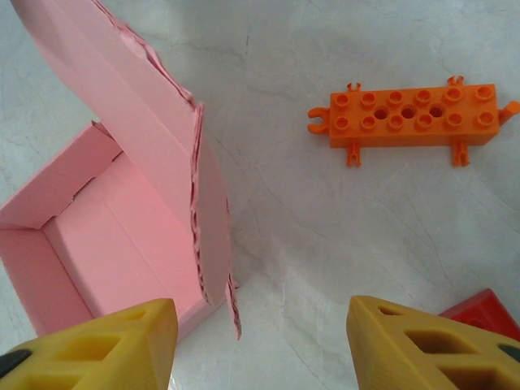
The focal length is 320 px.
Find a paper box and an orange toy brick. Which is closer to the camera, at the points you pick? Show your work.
Paper box: pixel (119, 227), depth: about 24.8 cm
Orange toy brick: pixel (457, 115), depth: about 18.5 cm
Compare the depths: 18.5 < 24.8
Closer: orange toy brick
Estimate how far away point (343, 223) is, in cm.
20.9
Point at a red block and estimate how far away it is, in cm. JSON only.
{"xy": [483, 312], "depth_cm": 16.5}
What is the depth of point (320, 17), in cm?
24.7
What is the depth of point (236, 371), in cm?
20.4
